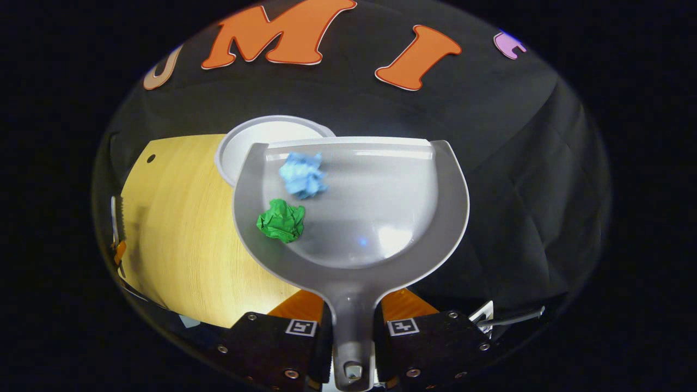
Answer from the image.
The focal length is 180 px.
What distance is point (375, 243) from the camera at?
about 14.7 centimetres
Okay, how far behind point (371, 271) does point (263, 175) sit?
about 3.2 centimetres
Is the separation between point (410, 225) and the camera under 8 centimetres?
no
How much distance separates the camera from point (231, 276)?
about 26.8 centimetres
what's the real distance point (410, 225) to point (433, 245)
about 3.1 centimetres
